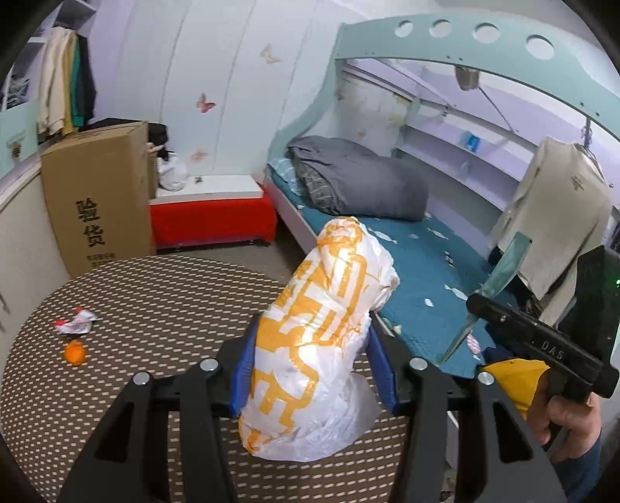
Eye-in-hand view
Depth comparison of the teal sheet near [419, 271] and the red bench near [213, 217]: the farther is the red bench.
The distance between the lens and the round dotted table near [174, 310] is 27 cm.
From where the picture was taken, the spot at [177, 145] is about 121 cm away.
